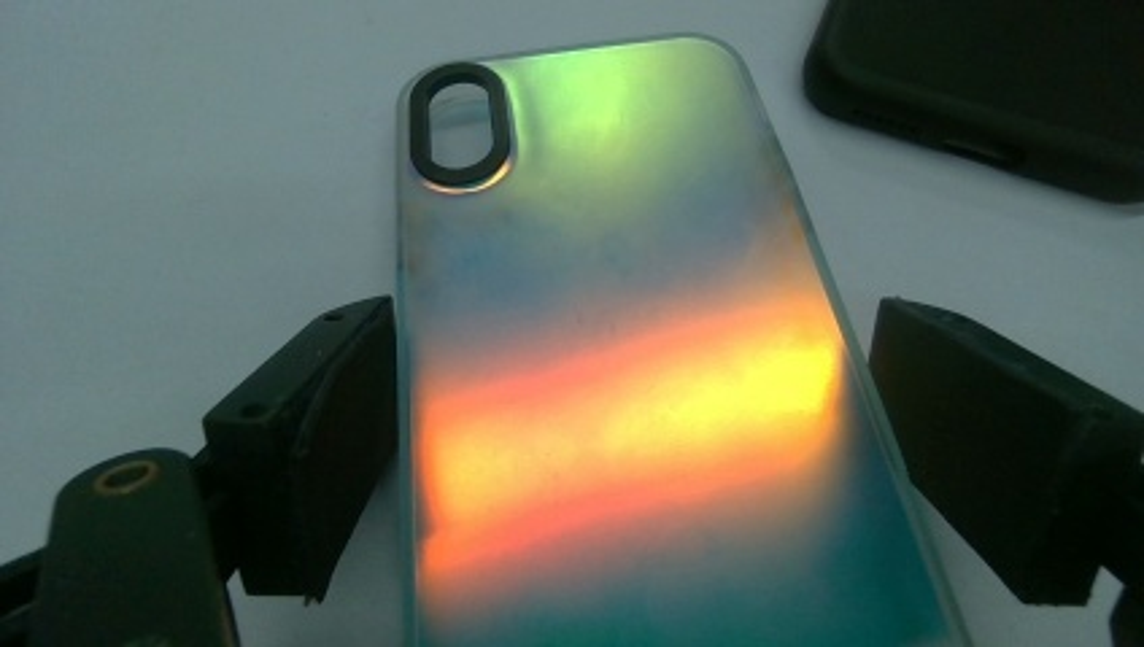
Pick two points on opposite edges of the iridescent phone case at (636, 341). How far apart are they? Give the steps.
Physical span ≈ 6.8 cm
Edges: (397, 341), (856, 341)
Apparent span = 856 - 397 = 459 px
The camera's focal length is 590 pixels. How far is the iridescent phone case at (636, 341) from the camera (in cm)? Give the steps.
Distance from the camera = focal length * physical span / apparent span = 590 * 6.8 / 459 = 8.7 cm
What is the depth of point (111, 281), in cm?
11.5
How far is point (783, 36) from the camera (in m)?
0.14
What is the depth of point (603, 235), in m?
0.09
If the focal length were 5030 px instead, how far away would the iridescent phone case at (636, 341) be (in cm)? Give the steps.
Distance from the camera = focal length * physical span / apparent span = 5030 * 6.8 / 459 = 74.5 cm
